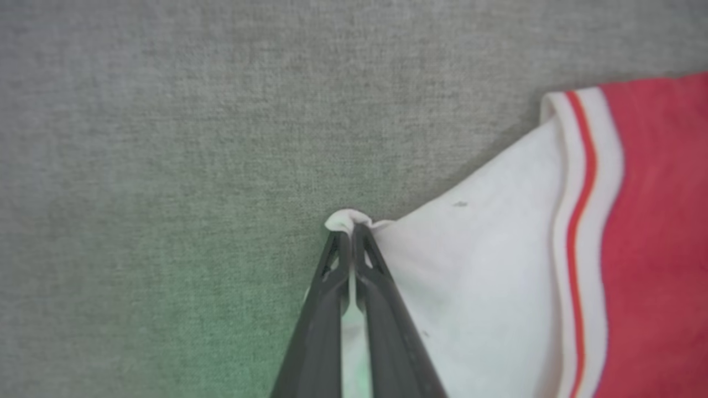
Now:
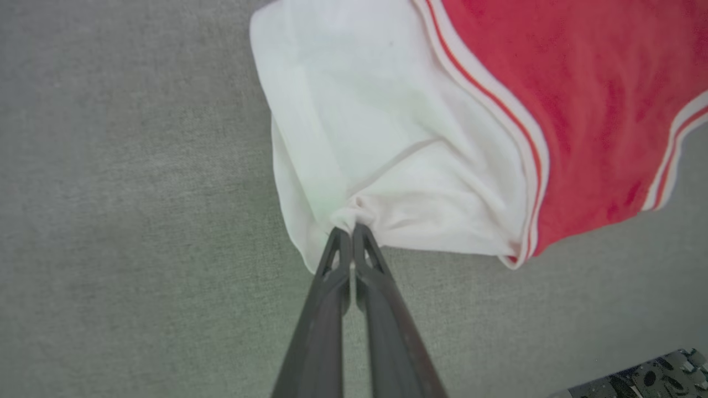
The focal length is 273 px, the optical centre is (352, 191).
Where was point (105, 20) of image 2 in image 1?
[122, 297]
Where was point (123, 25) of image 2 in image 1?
[147, 309]
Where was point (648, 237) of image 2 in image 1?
out of view
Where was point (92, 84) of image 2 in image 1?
[111, 367]
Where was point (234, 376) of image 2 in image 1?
out of view
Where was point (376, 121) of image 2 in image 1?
out of view
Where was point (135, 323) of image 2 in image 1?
out of view
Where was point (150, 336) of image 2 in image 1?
out of view
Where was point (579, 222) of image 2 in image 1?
out of view
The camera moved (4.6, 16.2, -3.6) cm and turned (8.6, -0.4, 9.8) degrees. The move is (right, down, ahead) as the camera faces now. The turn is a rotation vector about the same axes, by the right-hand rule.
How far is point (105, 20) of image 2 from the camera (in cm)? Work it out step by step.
In image 1: (122, 297)
Lens distortion: too large to triangulate
Depth ≈ 13.4 cm
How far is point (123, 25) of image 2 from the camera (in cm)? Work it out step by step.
In image 1: (147, 309)
Lens distortion: too large to triangulate
Depth ≈ 13.4 cm
